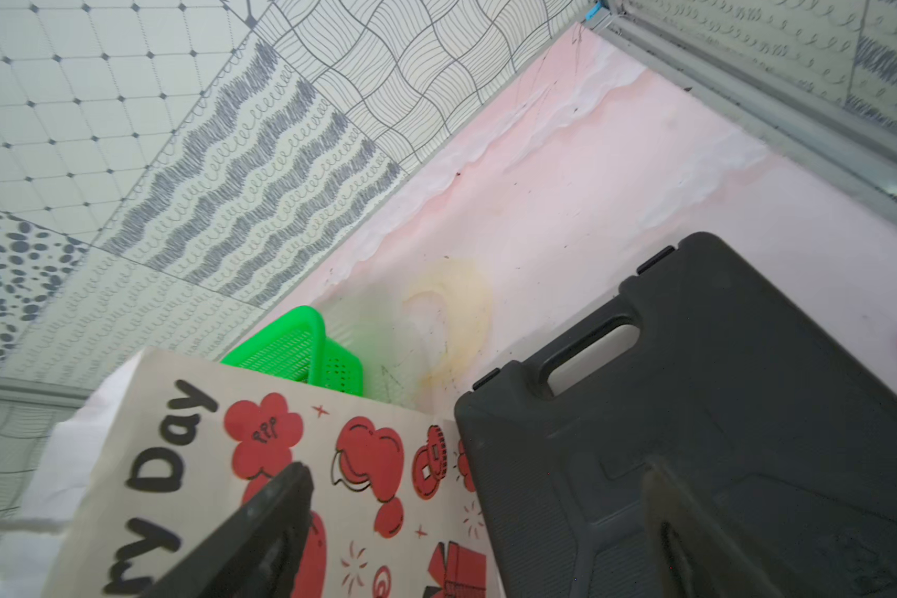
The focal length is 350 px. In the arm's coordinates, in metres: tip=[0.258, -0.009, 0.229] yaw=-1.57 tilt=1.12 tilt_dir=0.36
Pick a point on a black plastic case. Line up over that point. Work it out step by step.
Black plastic case: pixel (737, 405)
Where the gripper would land: (628, 492)
Gap right in the picture ≈ 0.064 m
Gap up in the picture ≈ 0.037 m
Picture right, in the arm's axes = (cos(yaw), sin(yaw)) = (cos(-1.57), sin(-1.57)) = (0.001, -1.000)
Picture up, in the arm's axes = (-sin(yaw), cos(yaw)) = (1.000, 0.001)
Move = gap right · picture right + gap up · picture up = 0.064 · (0.001, -1.000) + 0.037 · (1.000, 0.001) = (0.037, -0.064) m
Target = tip + move = (0.258, -0.009) + (0.037, -0.064) = (0.295, -0.073) m
Length of the move = √(0.037² + (-0.064)²) = 0.074 m
Already lined up (within 0.02 m)? 0.074 ≥ 0.02, so no
